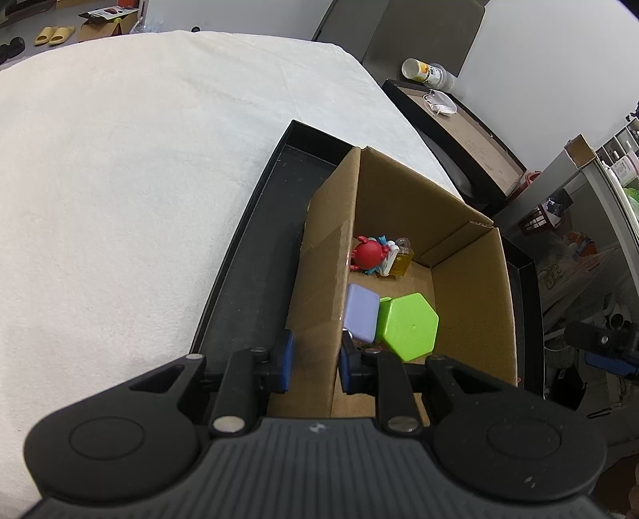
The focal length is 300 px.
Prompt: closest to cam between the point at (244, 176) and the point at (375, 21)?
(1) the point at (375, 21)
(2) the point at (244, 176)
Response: 2

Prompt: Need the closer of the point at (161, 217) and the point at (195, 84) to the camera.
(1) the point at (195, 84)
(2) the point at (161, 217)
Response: 2

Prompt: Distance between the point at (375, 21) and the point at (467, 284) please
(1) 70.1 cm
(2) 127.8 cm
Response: 1

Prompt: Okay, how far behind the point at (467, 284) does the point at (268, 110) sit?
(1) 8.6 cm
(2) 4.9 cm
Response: 1

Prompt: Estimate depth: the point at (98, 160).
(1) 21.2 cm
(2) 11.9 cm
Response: 1

